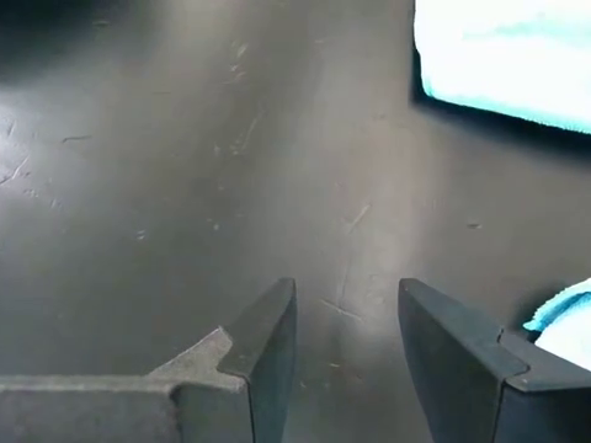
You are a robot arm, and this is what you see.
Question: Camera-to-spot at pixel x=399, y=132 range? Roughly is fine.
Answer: 9 in

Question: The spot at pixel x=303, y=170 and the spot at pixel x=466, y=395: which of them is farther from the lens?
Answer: the spot at pixel x=303, y=170

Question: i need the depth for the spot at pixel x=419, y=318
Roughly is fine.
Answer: 3 in

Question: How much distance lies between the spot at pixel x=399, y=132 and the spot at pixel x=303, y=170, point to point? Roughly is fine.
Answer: 2 in

